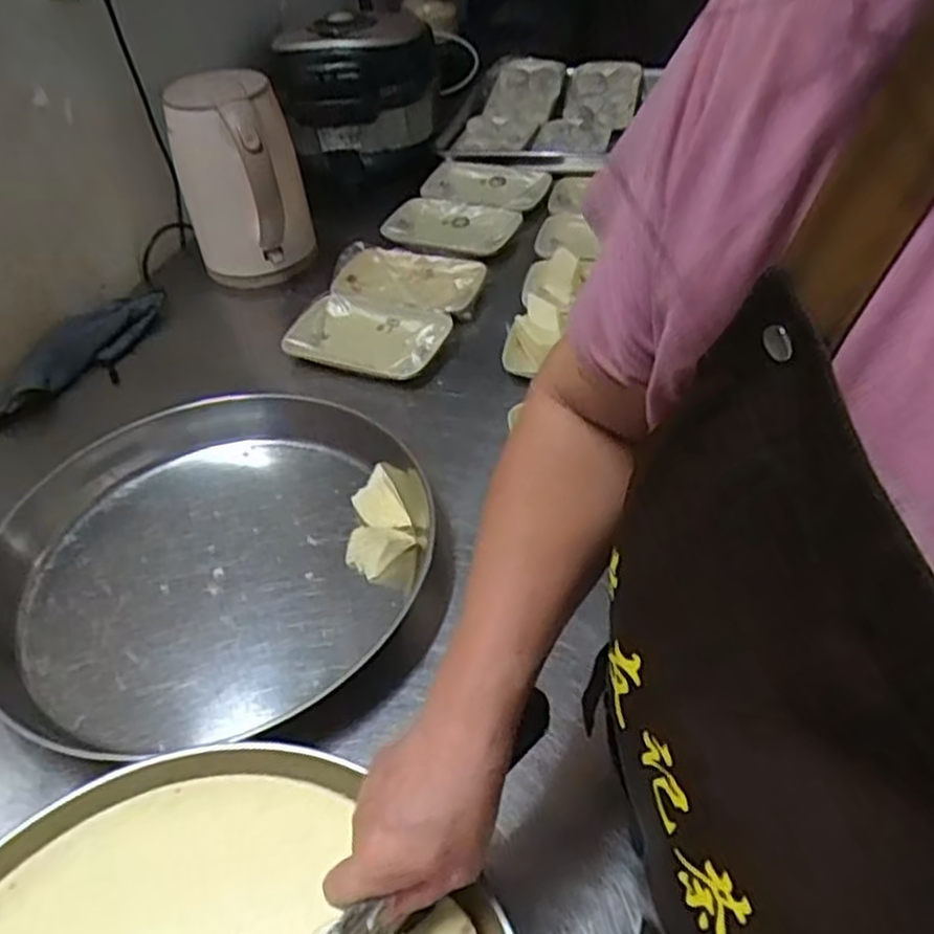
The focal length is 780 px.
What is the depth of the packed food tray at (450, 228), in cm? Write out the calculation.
Edge pixels: (386, 219), (512, 237)
Actual span ≈ 18.7 cm
Span in pixels = √((512 − 386)² + (237 − 219)²) = 127 px
Distance from the camera = focal length × actual span ÷ span in pixels = 780 × 18.7 ÷ 127 = 114.9 cm
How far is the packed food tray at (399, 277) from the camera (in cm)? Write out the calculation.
Edge pixels: (341, 268), (481, 289)
Actual span ≈ 18.7 cm
Span in pixels = √((481 − 341)² + (289 − 268)²) = 142 px
Distance from the camera = focal length × actual span ÷ span in pixels = 780 × 18.7 ÷ 142 = 102.7 cm
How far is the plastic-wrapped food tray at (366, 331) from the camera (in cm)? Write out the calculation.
Edge pixels: (292, 325), (439, 350)
Actual span ≈ 18.0 cm
Span in pixels = √((439 − 292)² + (350 − 325)²) = 149 px
Distance from the camera = focal length × actual span ÷ span in pixels = 780 × 18.0 ÷ 149 = 94.2 cm
